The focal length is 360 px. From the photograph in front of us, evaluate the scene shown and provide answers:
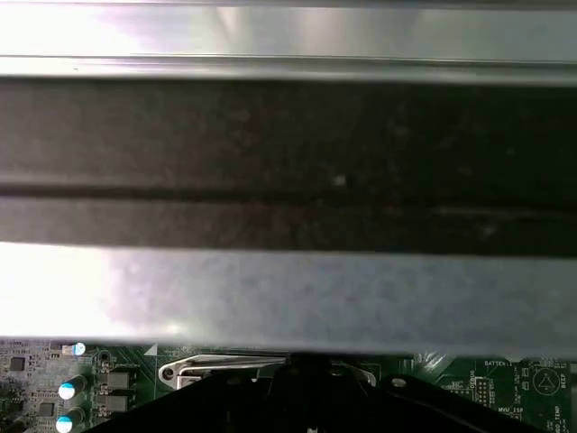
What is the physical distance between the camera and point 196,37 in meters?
0.20

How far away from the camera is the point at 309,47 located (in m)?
0.20

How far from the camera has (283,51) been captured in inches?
7.92

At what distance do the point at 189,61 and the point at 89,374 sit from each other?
0.568ft

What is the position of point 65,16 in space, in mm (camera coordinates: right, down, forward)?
(-130, -121, 207)

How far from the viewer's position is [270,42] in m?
0.20

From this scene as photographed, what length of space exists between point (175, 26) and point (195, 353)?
0.592 feet

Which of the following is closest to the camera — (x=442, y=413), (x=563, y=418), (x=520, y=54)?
(x=442, y=413)

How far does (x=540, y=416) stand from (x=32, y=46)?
13.15 inches

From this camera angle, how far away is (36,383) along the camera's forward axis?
0.17 metres

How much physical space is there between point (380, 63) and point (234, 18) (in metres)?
0.09

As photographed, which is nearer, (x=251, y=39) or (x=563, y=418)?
(x=563, y=418)

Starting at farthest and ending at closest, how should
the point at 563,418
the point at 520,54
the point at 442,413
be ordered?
1. the point at 520,54
2. the point at 563,418
3. the point at 442,413

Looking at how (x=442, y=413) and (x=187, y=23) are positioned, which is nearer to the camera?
(x=442, y=413)

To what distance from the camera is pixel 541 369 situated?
0.546 ft

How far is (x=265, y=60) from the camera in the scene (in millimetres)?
201

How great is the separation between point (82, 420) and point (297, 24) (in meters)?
0.23

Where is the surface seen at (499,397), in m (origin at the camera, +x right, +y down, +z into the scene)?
(0.100, 0.082, 0.166)

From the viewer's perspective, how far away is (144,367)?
171mm

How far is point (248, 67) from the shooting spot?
0.20 m

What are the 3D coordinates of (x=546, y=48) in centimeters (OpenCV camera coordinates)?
(14.3, -9.6, 19.4)

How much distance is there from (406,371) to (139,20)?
23.9 centimetres
